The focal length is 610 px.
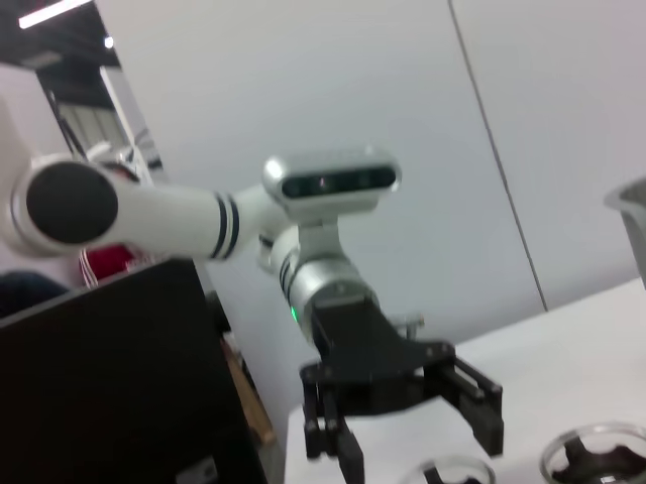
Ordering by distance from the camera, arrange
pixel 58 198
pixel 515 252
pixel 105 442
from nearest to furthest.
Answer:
pixel 58 198, pixel 105 442, pixel 515 252

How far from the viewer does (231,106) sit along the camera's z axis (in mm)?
768

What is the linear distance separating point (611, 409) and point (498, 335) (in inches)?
9.44

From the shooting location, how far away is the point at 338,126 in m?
0.77

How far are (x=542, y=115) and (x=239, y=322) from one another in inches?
18.60

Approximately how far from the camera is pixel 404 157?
777 mm

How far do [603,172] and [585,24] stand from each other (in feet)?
0.59

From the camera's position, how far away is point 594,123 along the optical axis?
76.3 centimetres

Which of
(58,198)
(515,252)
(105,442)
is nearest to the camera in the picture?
(58,198)

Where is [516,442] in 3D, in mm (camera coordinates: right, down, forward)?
(161, 170, 528)

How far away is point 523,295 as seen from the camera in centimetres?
81.3

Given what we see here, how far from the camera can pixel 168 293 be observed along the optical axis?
71.2 cm

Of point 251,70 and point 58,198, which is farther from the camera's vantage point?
point 251,70

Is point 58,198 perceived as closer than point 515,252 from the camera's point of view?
Yes

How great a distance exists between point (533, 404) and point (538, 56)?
0.42 m

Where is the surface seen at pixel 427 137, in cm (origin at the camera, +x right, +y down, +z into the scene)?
(12.4, -13.5, 77.1)

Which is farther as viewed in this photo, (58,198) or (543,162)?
(543,162)

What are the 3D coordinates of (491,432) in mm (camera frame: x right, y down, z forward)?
(85, 99, 323)

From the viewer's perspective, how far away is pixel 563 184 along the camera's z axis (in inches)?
30.71

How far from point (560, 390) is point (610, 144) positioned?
1.143 ft

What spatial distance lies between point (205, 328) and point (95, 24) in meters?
4.61

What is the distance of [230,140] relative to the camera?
0.78 m

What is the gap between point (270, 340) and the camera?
83.3 centimetres
